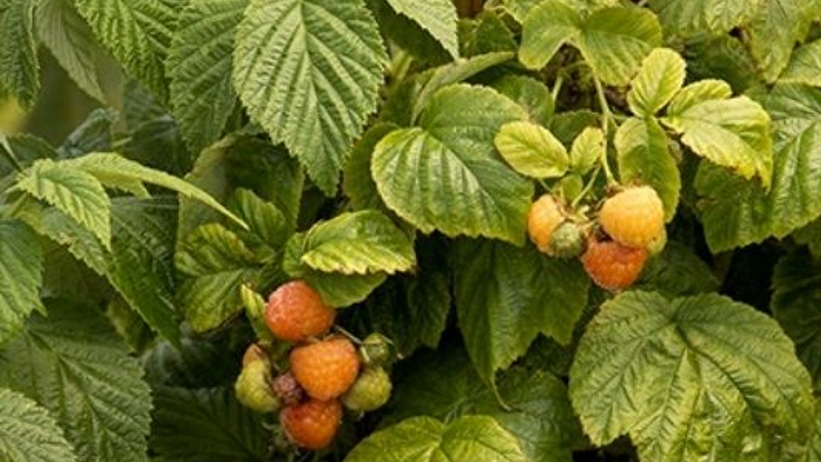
the orange ripe raspberry at (298, 313) depth (from camera): 89 cm.
the raspberry berry cluster at (311, 368) to the green leaf at (690, 396) dist: 11 cm.
distance camera to the green leaf at (690, 396): 90 cm.
